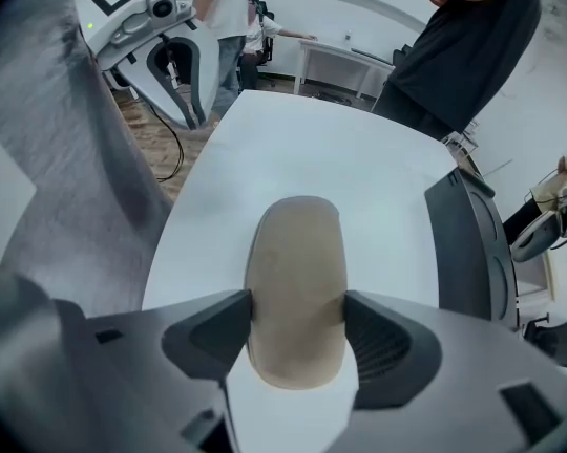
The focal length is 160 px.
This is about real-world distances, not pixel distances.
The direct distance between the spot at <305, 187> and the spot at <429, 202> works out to 0.214 m.
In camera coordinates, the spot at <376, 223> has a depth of 0.189 m.
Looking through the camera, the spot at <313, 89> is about 1.714 m away.
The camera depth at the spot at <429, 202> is 0.201 m.
